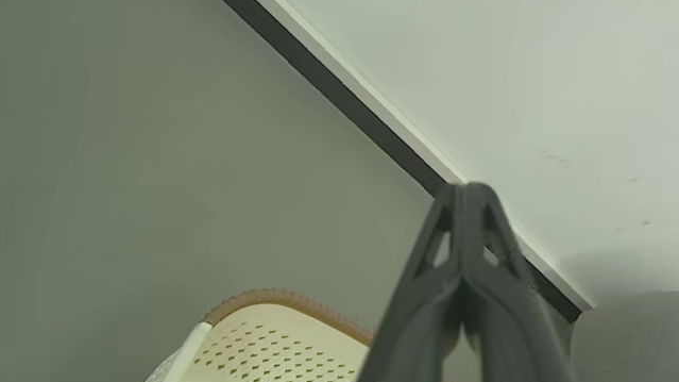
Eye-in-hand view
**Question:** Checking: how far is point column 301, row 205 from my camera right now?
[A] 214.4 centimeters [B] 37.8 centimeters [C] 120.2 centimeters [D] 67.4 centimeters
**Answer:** [D]

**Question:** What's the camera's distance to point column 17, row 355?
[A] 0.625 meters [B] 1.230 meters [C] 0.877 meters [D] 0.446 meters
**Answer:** [D]

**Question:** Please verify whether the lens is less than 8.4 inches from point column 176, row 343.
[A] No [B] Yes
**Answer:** [A]

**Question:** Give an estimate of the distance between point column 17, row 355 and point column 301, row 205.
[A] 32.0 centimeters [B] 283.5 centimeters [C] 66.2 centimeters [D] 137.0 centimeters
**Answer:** [A]

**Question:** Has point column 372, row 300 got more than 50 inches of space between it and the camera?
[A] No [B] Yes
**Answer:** [A]

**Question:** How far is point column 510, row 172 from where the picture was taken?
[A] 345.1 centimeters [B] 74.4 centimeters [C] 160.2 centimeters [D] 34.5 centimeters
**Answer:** [B]

